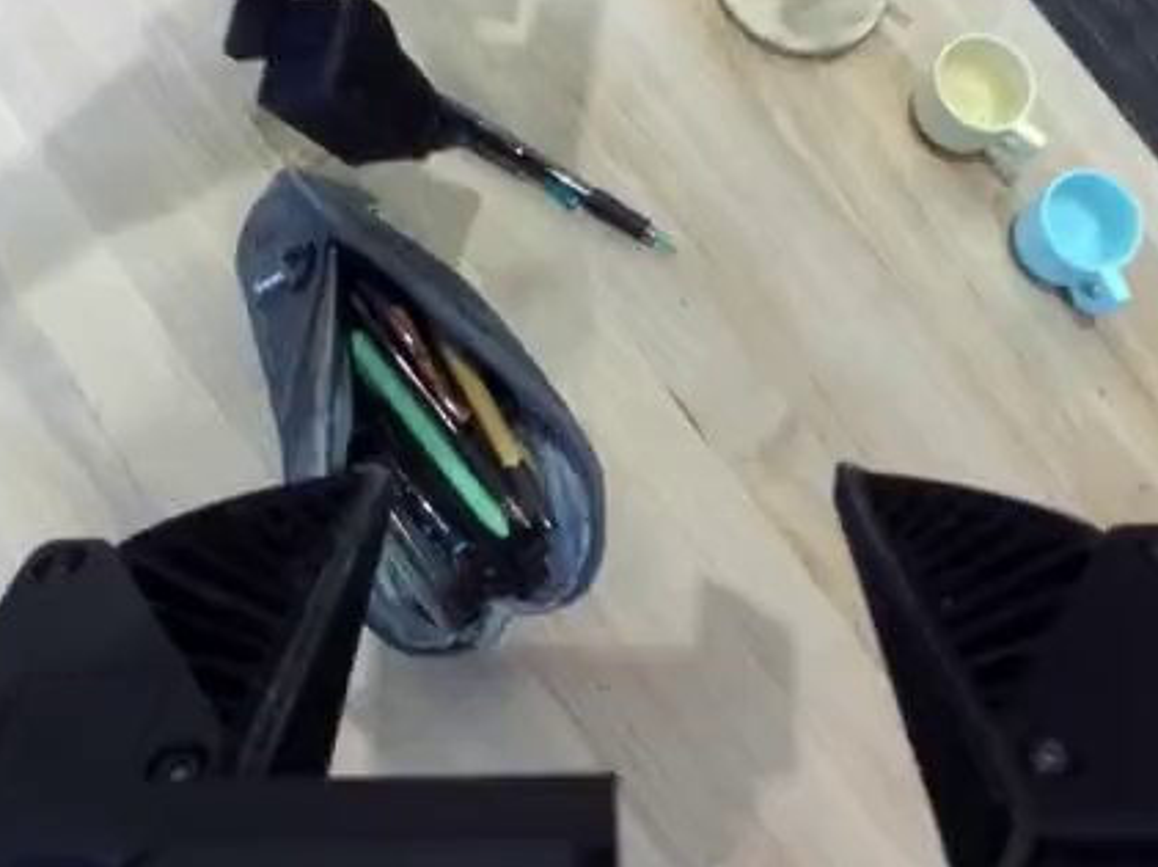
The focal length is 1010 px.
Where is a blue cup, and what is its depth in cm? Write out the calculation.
Location: (1079, 227)
Opposite edges: (1042, 196), (1124, 278)
Size in pixels = √((1124 − 1042)² + (278 − 196)²) = 116 px
True size ≈ 5.8 cm
Distance = focal length × true size ÷ size in pixels = 1010 × 5.8 ÷ 116 = 50.5 cm
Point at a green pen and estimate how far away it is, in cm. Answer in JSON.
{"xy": [372, 364], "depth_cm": 44.6}
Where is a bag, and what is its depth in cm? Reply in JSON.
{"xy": [317, 238], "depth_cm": 40.9}
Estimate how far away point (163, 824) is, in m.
0.099
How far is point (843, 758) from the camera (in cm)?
48.3
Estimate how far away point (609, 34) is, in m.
0.539
